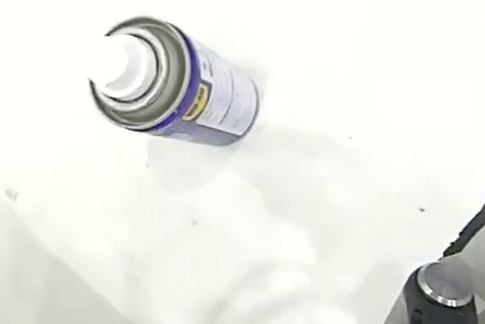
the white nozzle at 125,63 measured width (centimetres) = 2
